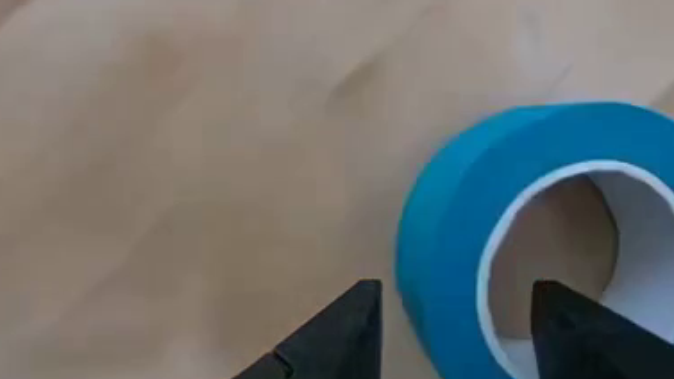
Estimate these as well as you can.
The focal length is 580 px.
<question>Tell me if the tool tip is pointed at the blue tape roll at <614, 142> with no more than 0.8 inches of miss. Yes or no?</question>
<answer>no</answer>
